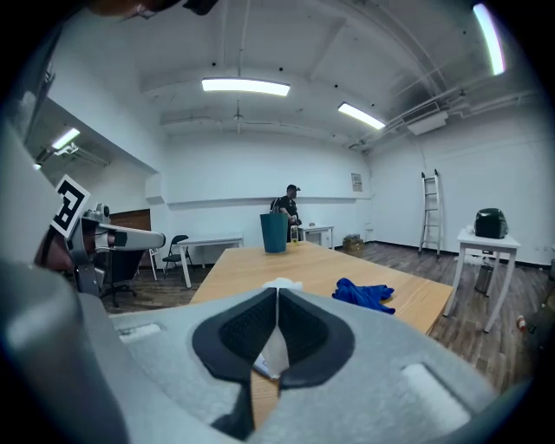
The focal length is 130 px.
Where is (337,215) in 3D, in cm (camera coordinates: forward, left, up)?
(332.1, -153.8, 19.0)

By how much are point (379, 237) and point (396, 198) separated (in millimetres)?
1272

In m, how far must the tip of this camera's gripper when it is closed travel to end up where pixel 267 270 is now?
0.538

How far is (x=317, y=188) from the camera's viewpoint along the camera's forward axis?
10.169 feet

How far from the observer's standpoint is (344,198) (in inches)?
131.87

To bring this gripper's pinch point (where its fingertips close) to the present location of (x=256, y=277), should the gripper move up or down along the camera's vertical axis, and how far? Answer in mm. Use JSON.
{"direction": "down", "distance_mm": 182}

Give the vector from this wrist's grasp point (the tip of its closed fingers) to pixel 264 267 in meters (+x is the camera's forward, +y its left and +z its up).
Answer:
(0.541, 0.071, -0.178)

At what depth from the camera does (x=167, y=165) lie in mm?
2099

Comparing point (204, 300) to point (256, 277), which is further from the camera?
point (256, 277)

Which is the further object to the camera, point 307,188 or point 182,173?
point 307,188

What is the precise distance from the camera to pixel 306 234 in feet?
9.271

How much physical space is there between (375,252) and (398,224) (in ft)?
3.731

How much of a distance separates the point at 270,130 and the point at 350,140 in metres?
2.263

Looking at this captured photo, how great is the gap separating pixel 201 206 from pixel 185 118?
184.7cm

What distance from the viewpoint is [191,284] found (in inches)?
68.80

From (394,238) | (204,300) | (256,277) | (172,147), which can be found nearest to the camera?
(204,300)

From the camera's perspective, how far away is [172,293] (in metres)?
1.425

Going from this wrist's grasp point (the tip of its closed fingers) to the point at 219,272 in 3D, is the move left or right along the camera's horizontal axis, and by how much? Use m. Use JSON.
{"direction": "left", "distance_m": 0.290}

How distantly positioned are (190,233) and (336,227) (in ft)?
11.406

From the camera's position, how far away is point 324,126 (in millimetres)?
2701

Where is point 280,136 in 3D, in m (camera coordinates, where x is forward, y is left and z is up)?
(2.770, -0.009, 2.041)

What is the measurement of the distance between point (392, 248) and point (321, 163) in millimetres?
2940

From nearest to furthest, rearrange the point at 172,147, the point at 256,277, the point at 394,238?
the point at 256,277, the point at 172,147, the point at 394,238

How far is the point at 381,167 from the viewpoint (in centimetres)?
316.7

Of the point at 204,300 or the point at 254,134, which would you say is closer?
the point at 204,300

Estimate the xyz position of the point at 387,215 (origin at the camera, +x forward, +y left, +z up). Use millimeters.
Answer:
(3141, -3076, 205)

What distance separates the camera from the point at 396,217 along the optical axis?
9.389 feet
